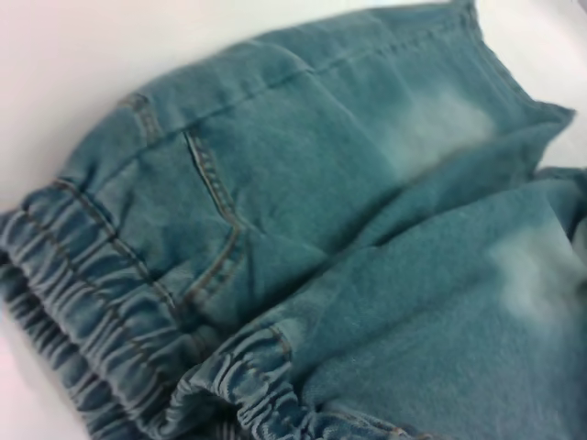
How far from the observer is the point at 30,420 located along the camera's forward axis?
0.693 feet

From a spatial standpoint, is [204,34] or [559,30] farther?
[559,30]

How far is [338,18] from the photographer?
43.4 centimetres

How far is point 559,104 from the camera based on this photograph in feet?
1.918

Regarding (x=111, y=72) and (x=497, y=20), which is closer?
(x=111, y=72)

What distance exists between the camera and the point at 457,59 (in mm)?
501

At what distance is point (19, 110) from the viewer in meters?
0.274

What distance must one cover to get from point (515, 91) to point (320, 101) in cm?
26.5

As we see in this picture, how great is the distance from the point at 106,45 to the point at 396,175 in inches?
7.78

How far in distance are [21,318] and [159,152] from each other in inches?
3.94

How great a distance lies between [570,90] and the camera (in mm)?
614

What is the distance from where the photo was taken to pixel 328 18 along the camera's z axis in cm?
42.9

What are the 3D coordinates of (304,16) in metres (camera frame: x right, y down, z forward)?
(0.014, -0.158, 0.431)

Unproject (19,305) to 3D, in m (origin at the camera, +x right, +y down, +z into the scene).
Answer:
(-0.106, 0.033, 0.225)

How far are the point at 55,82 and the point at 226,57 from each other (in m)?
0.097

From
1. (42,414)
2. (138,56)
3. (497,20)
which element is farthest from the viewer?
(497,20)

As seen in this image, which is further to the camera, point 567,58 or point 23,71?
point 567,58

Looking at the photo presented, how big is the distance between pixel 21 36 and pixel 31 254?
0.438ft

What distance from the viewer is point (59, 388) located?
0.222 metres

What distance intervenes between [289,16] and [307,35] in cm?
3.5

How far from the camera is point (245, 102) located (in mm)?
325

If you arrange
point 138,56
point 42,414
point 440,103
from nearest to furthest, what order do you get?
point 42,414
point 138,56
point 440,103

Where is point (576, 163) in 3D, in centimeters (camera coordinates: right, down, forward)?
(27.7, -5.8, 54.2)
